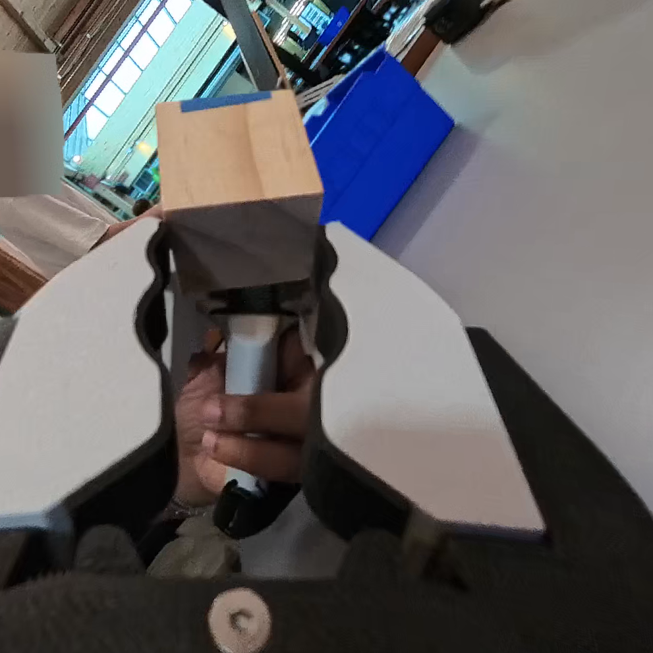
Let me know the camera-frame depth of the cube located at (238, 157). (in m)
about 0.126 m
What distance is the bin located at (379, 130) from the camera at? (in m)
about 0.483 m
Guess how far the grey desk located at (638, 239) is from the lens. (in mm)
about 239 mm
